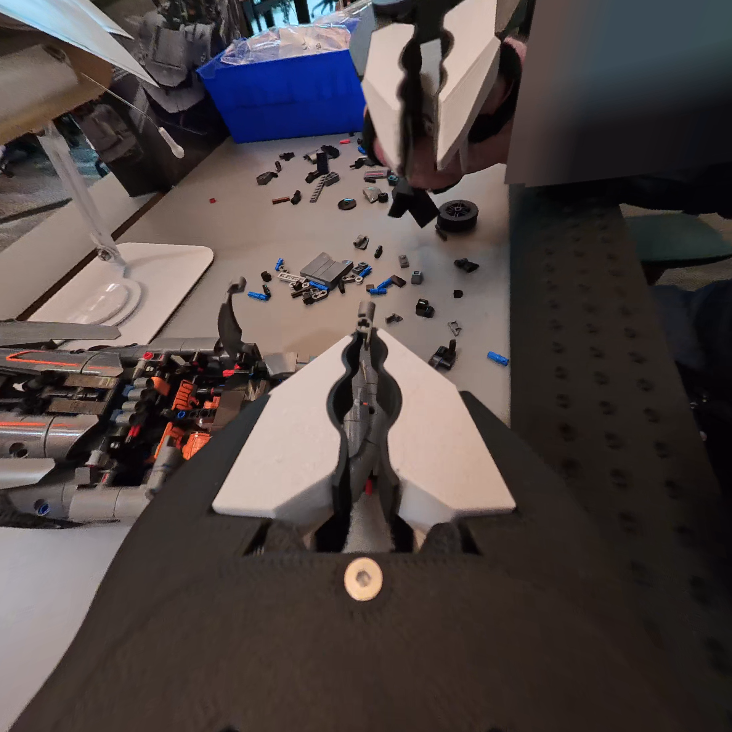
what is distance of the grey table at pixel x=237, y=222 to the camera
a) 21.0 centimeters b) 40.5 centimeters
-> b) 40.5 centimeters
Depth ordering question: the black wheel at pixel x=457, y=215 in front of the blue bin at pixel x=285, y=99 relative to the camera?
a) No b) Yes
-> b) Yes
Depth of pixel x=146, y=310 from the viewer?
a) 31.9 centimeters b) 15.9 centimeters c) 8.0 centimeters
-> a) 31.9 centimeters
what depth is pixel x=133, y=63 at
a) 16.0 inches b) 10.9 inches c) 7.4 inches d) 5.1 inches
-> b) 10.9 inches
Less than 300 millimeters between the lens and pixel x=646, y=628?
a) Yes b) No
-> a) Yes
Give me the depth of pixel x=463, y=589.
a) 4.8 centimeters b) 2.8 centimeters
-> a) 4.8 centimeters
